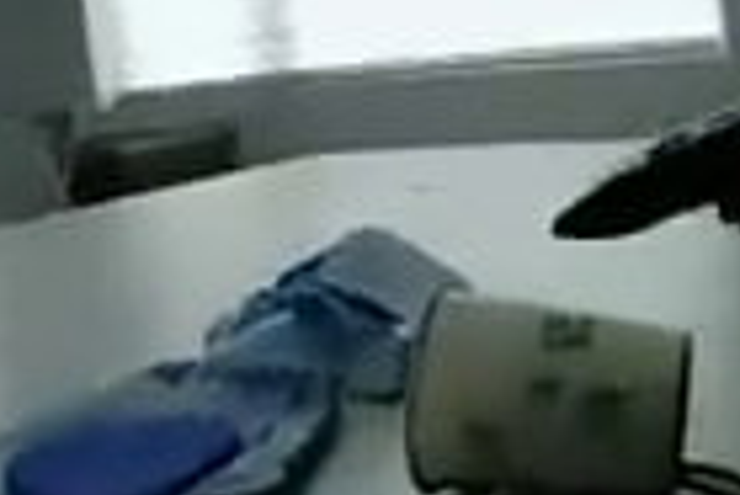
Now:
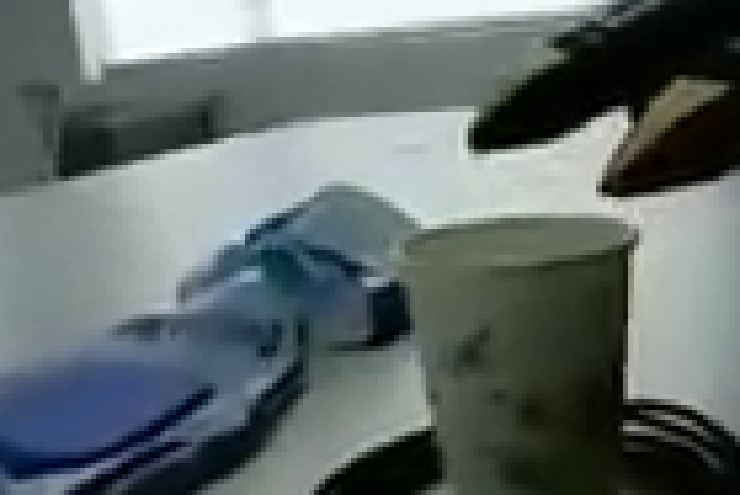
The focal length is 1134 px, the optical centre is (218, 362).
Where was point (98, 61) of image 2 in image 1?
[113, 88]
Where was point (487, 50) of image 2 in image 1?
[505, 90]
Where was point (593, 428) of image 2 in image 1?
[640, 490]
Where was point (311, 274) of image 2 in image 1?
[343, 320]
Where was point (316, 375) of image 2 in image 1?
[349, 427]
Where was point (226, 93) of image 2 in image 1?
[243, 123]
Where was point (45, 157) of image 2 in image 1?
[58, 183]
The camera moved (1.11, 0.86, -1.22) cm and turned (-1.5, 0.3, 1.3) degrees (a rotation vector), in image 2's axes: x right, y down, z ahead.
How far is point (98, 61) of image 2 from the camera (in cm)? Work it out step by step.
Match in image 1: (113, 88)
Lens distortion: too large to triangulate
Estimated depth ~ 318.4 cm
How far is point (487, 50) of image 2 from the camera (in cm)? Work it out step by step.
Match in image 1: (505, 90)
Lens distortion: too large to triangulate
Estimated depth ~ 254.1 cm
